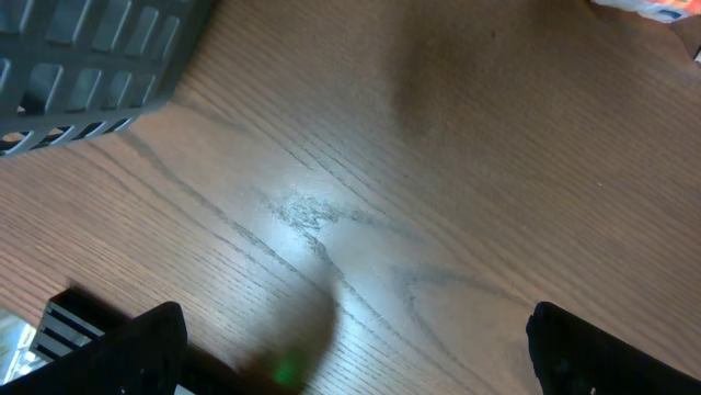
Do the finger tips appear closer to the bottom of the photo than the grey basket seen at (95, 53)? Yes.
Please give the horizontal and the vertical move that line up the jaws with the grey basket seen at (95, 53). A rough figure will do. Slide 4 inches left and 2 inches up.
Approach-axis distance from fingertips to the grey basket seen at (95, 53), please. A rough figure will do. 4 inches more.
